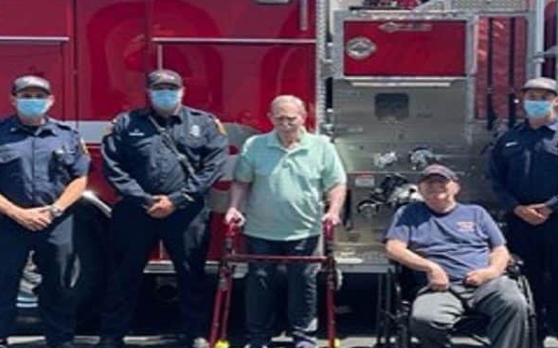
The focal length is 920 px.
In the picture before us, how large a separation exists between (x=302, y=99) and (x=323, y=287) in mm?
1594

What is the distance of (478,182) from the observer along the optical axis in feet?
20.5

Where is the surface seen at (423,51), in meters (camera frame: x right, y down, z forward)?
(0.97, -0.82, 6.11)

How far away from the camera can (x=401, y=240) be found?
17.2 ft

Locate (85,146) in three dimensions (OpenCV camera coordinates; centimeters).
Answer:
(-127, -18, 621)

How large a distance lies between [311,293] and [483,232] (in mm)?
1176

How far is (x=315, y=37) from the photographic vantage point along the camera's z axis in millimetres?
6112

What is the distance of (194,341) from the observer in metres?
6.03

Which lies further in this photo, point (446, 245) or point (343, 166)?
point (343, 166)

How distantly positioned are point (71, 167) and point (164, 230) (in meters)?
0.68

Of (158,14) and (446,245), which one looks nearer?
(446,245)

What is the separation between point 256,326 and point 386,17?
2.19 metres

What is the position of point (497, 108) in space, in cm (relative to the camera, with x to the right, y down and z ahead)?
(152, -46, 634)

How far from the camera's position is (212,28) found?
6176 millimetres

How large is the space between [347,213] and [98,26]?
208 cm

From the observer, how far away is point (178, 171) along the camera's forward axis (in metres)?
5.83

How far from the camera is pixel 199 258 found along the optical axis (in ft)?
19.7

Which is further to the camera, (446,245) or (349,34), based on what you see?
(349,34)

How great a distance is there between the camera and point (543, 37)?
616 cm

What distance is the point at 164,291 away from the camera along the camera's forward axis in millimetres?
7288

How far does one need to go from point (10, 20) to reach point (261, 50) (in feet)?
5.43
